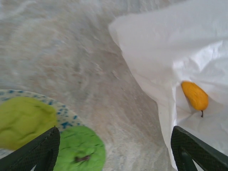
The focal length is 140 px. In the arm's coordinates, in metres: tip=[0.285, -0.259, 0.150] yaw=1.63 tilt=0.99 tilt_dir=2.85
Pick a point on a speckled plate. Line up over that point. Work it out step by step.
Speckled plate: pixel (70, 120)
Going straight down, the gripper lands at: (82, 140)
Gap right in the image ≈ -0.007 m
Gap up in the image ≈ 0.030 m
Image right, in the arm's axes = (cos(yaw), sin(yaw)) = (cos(1.63), sin(1.63)) = (-0.059, 0.998)
Image up, in the arm's axes = (-sin(yaw), cos(yaw)) = (-0.998, -0.059)
Move = gap right × image right + gap up × image up = -0.007 × (-0.059, 0.998) + 0.030 × (-0.998, -0.059) = (-0.030, -0.009) m
New position = tip + move = (0.285, -0.259) + (-0.030, -0.009) = (0.255, -0.268) m
Distance to move = √((-0.030)² + (-0.009)²) = 0.031 m
Lined up to begin with (within 0.02 m)? 0.031 ≥ 0.02, so no
